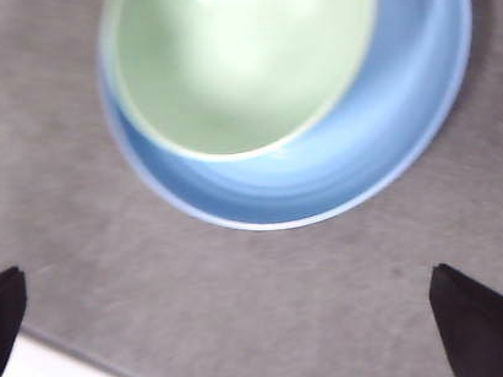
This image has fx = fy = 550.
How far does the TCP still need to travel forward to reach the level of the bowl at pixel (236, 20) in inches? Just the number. 8.9
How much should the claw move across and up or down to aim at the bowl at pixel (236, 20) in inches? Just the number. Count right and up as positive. [+0.2, +1.1]
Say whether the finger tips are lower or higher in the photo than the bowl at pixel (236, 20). lower
